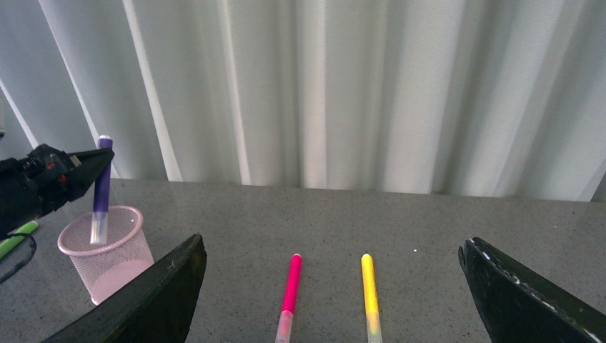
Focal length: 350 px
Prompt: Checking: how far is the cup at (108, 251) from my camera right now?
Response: Somewhere near 330 mm.

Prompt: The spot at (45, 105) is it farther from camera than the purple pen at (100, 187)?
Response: yes

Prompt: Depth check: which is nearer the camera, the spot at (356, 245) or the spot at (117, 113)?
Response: The spot at (356, 245) is closest.

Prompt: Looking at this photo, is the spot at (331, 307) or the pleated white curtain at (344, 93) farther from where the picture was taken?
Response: That would be the pleated white curtain at (344, 93).

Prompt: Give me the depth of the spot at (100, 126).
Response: The spot at (100, 126) sits about 620 mm away.

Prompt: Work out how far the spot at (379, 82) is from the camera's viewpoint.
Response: About 555 mm.

